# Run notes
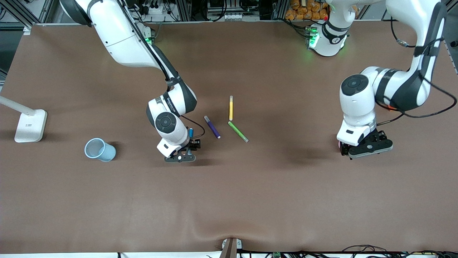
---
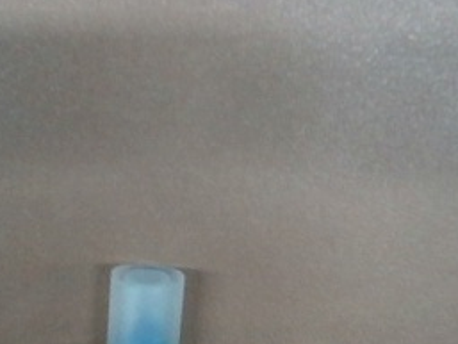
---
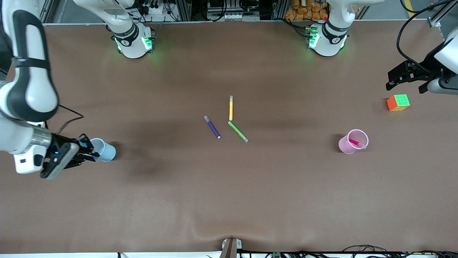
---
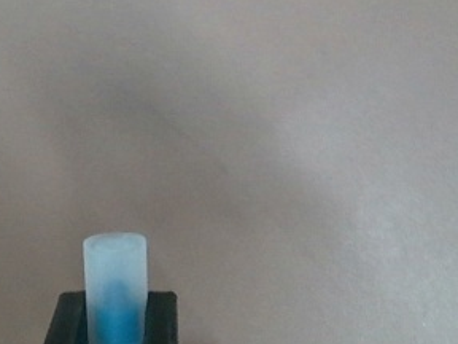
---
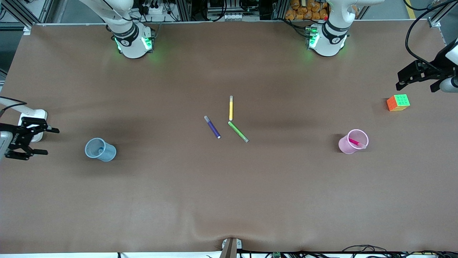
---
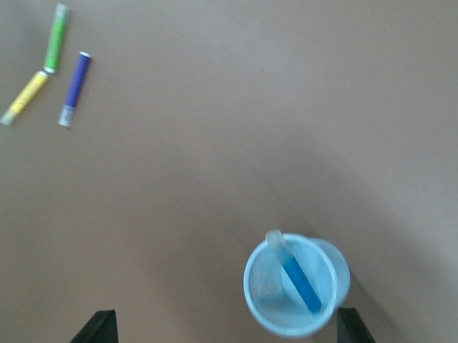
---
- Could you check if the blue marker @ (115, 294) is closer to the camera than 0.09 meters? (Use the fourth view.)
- no
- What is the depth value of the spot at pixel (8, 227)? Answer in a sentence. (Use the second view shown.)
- The spot at pixel (8, 227) appears at a camera distance of 0.144 meters.
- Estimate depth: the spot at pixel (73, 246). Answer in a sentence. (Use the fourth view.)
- The spot at pixel (73, 246) has a depth from the camera of 0.414 meters.
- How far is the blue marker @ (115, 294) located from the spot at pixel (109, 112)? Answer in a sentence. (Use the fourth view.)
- Taking depth into account, the blue marker @ (115, 294) and the spot at pixel (109, 112) are 0.280 meters apart.
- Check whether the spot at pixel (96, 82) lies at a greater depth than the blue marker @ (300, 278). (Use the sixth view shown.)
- yes
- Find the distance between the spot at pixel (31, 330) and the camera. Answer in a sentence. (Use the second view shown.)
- The camera is separated from the spot at pixel (31, 330) by 0.149 meters.
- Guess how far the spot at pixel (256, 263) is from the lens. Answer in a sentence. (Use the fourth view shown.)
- The spot at pixel (256, 263) lies at roughly 0.400 meters from the camera.
